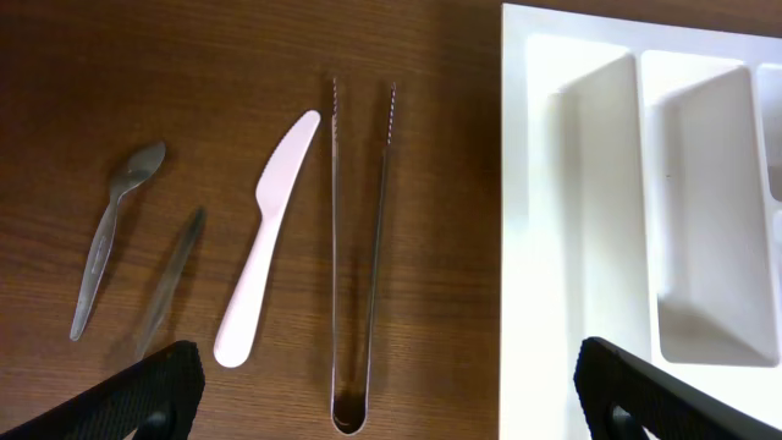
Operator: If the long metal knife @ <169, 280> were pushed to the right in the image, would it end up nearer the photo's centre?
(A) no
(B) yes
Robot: B
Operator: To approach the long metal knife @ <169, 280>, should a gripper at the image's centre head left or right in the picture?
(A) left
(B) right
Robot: A
